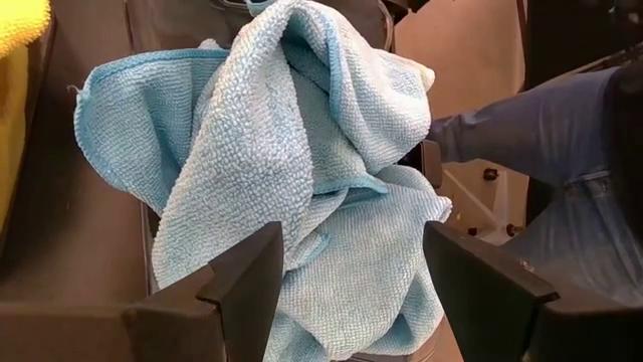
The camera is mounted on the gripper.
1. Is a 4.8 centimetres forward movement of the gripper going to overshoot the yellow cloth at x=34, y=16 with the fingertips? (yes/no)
No.
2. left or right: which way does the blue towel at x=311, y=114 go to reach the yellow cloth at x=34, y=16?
Left.
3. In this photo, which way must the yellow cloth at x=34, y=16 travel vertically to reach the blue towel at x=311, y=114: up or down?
Down.
